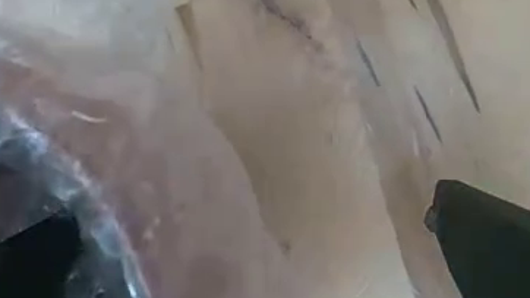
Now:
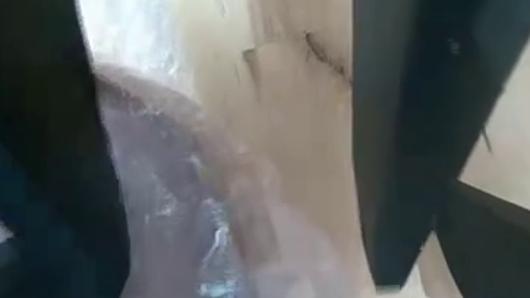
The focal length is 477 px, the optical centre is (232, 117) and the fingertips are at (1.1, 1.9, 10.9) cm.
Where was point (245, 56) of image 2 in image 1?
[178, 13]
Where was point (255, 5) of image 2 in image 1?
out of view
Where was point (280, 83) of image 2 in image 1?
[223, 42]
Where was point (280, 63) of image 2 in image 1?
[221, 17]
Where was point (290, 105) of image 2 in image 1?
[239, 68]
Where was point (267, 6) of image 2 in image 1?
out of view
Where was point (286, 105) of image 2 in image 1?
[232, 72]
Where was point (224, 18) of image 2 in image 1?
out of view
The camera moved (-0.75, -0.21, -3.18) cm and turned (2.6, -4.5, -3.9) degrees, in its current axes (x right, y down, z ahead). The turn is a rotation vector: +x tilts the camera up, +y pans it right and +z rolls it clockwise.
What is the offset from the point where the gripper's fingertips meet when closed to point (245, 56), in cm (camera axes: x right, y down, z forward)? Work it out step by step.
Same point in image 1: (178, 13)
Lens distortion: small
Without the rotation = (178, 13) rotated by (-2.6, 4.5, 3.9) degrees = (222, 34)
Parallax in x = 222 - 245 = -23 px
Pixels from centre = 222 - 232 = -10 px
Depth = (focal length · move right - pixels from centre · move ahead) / parallax = (477 · (-0.75) - (-10) · (-3.18)) / (-23) = (-357.75 - 31.8) / (-23) = -389.55 / (-23) = 16.9 cm
Right of the camera = (x - centre x) · depth / focal length = (245 - 232) · 16.9 / 477 = 0.5 cm
Down from the camera = (y - centre y) · depth / focal length = (56 - 117) · 16.9 / 477 = -2.2 cm
From the fingertips = (right, down, depth) - fingertips = (0.5, -2.2, 16.9) - (1.1, 1.9, 10.9) = (-0.6, -4.1, 6.0) cm
Between the fingers? no
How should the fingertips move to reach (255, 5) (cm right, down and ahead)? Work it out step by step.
Same point in image 1: out of view, so can't triangulate
Depth ≈ 17.5 cm
Right of the camera = (x - centre x) · depth / focal length = (255 - 232) · 17.5 / 477 = 0.8 cm
Down from the camera = (y - centre y) · depth / focal length = (5 - 117) · 17.5 / 477 = -4.1 cm
From the fingertips = (right, down, depth) - fingertips = (0.8, -4.1, 17.5) - (1.1, 1.9, 10.9) = (-0.3, -6.0, 6.6) cm
Between the fingers? no
